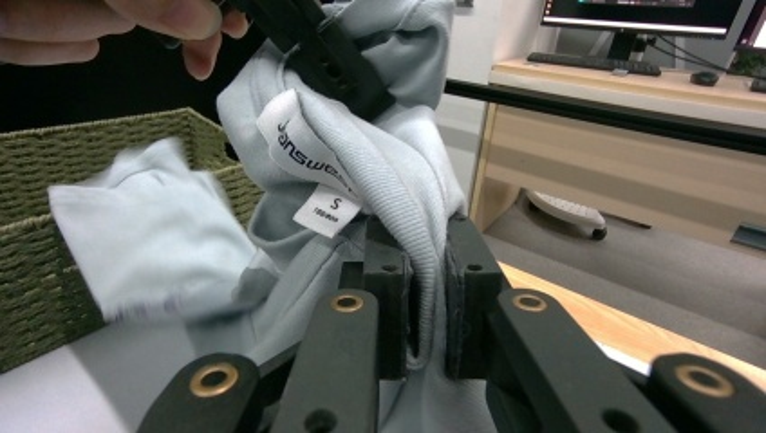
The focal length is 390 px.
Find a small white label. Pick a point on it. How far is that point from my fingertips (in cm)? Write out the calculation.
Where the fingertips would meet: at (413, 246), depth ≈ 11.2 cm
Small white label: at (327, 211), depth ≈ 12.6 cm
Ahead = object depth − fingertip depth = 12.6 − 11.2 = 1.4 cm
Right of the fingertips ≈ -2.6 cm
Down from the fingertips ≈ -1.0 cm
Straight-line distance = √(ahead² + right² + down²) = √(1.4² + (-2.6)² + (-1.0)²) = 3.1 cm
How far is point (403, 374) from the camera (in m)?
0.08
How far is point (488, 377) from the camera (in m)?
0.08
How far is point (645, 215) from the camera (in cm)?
127.3
